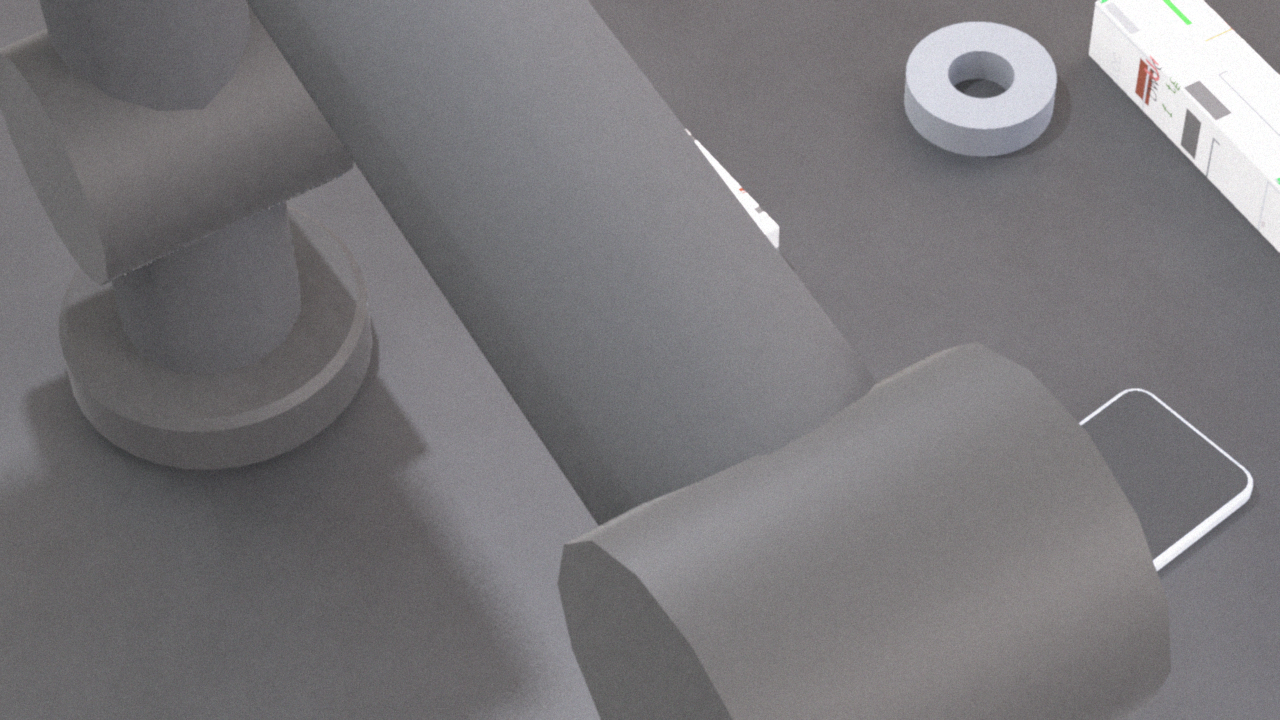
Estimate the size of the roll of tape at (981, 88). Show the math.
Physical size ~ 7.1 cm
Edge pixels: (905, 83), (1054, 94)
Apparent size = sqrt((1054 - 905)**2 + (94 - 83)**2) = 149 px
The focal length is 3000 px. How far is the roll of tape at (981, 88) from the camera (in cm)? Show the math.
Depth = focal length * physical size / apparent size = 3000 * 7.1 / 149 = 143.0 cm
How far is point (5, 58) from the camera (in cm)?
119.8
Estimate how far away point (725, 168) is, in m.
1.426
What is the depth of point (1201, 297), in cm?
136.9
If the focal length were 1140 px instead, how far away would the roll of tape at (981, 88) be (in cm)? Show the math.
Depth = focal length * physical size / apparent size = 1140 * 7.1 / 149 = 54.3 cm
